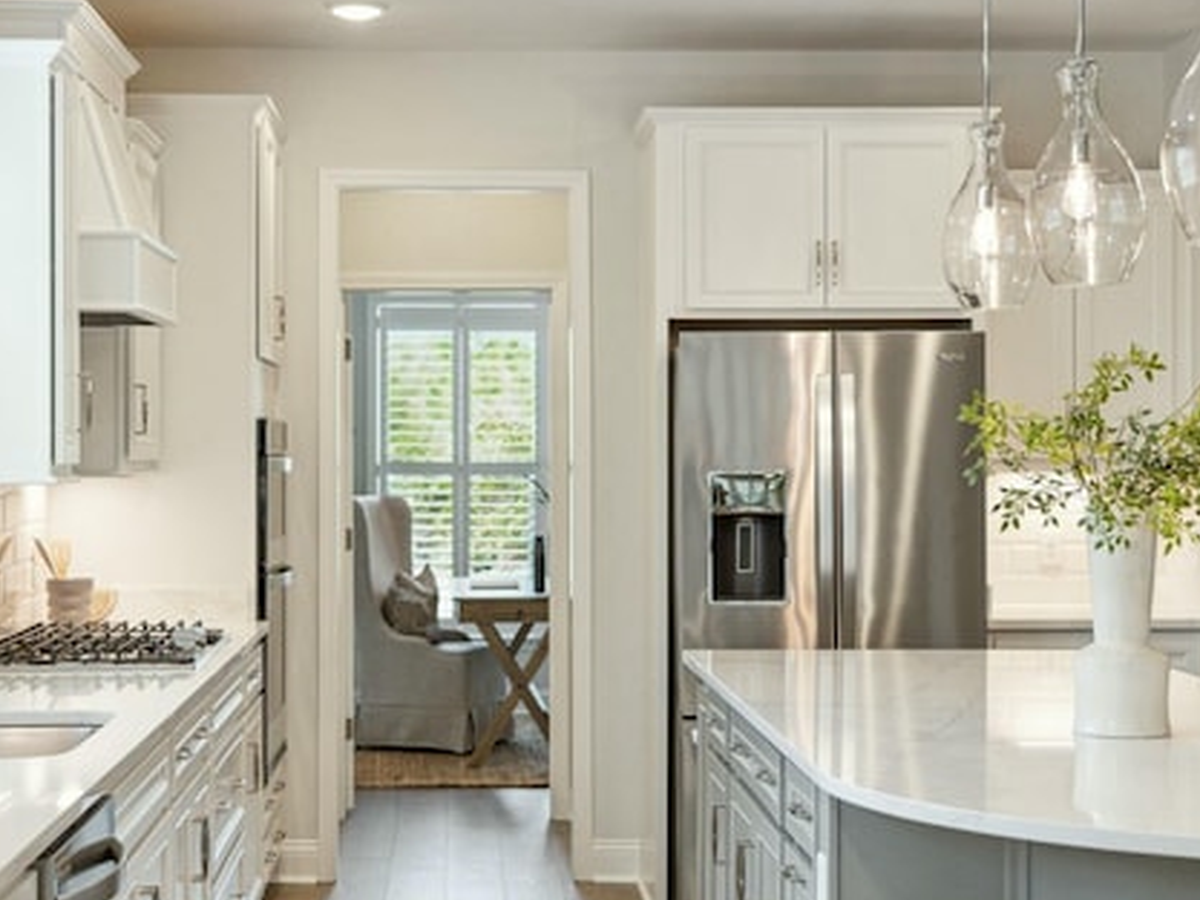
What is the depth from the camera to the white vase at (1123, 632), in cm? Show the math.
Edge pixels: (1133, 531), (1132, 740)
Physical size across the line of sight ~ 37.4 cm
Apparent size = sqrt((1133 - 1132)**2 + (740 - 531)**2) = 209 px
Focal length ~ 1950 px
Distance = focal length * physical size / apparent size = 1950 * 37.4 / 209 = 348.9 cm
